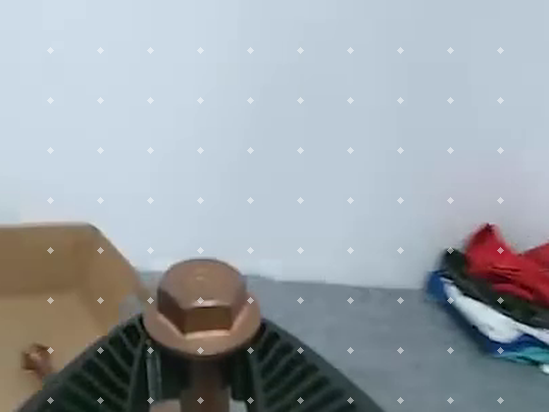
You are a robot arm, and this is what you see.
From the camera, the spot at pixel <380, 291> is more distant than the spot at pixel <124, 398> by 665 millimeters.
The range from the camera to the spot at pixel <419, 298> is 786 millimeters.
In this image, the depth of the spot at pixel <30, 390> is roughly 403 millimeters.
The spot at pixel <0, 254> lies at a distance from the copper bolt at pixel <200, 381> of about 398 millimeters.
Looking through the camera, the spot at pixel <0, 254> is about 462 millimeters away.
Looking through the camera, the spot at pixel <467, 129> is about 712 millimeters away.
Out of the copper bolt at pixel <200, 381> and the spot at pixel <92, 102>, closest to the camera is the copper bolt at pixel <200, 381>.
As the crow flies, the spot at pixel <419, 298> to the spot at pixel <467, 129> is 219 millimeters.
